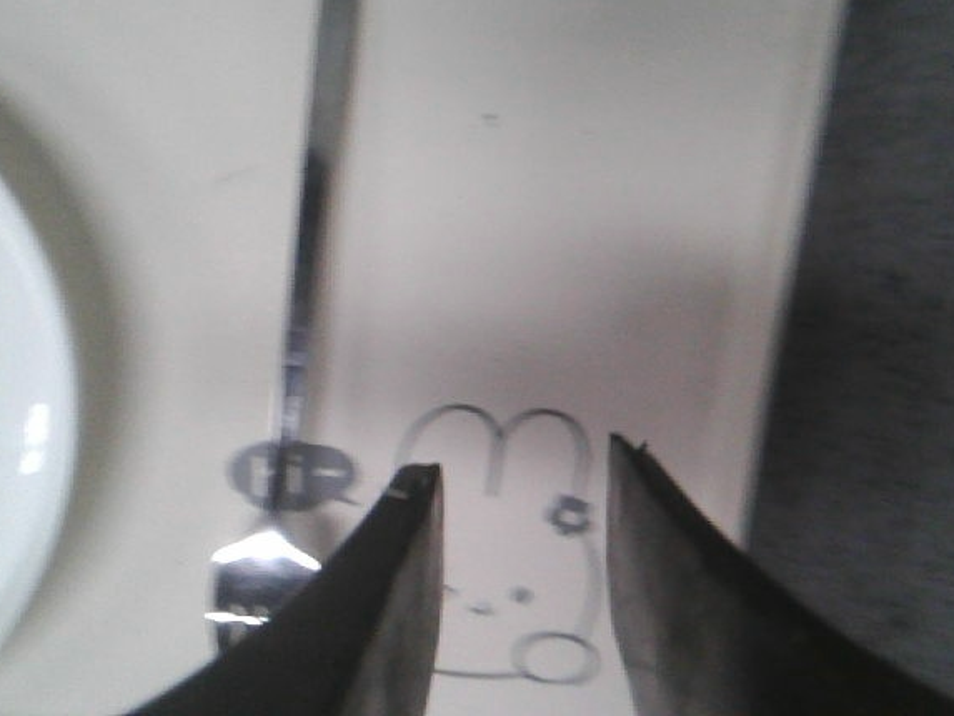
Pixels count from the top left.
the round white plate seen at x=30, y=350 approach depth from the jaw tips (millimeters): 74
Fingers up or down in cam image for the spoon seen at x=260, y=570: down
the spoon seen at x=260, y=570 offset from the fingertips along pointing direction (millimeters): 70
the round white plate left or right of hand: left
